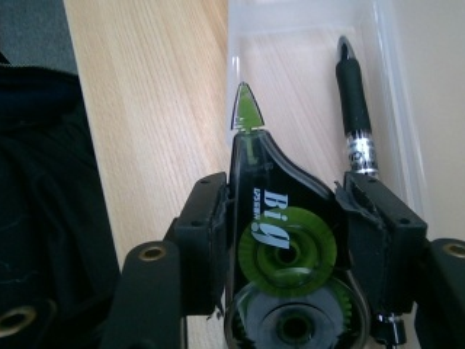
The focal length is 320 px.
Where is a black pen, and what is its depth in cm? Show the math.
Pixel: (358, 130)
Edge pixels: (341, 109), (364, 106)
Span in pixels = √((364 - 341)² + (109 - 106)²) = 23 px
Physical span ≈ 1.0 cm
Depth = focal length · physical span / span in pixels = 320 · 1.0 / 23 = 13.9 cm
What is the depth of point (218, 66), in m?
0.172
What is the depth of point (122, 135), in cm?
16.7
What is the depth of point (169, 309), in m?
0.052
